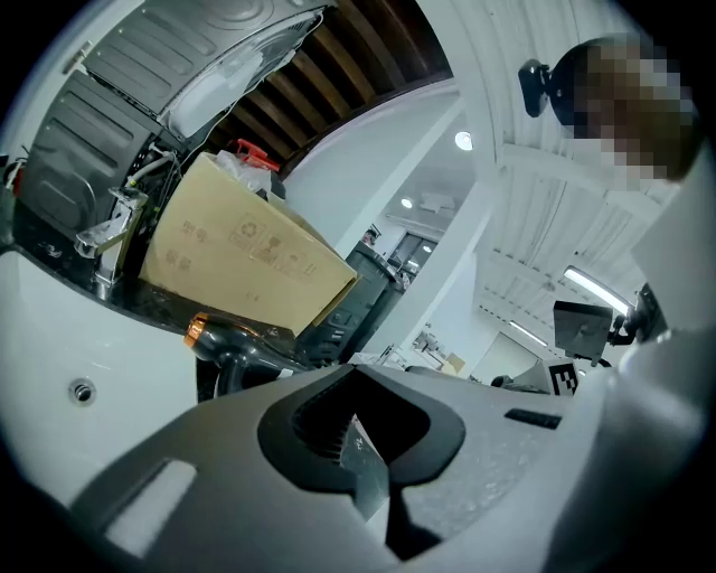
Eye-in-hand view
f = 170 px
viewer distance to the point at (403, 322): 133.5 cm
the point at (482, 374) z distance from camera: 411.5 cm
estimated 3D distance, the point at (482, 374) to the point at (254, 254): 623.2 cm
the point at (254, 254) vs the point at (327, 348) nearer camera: the point at (254, 254)
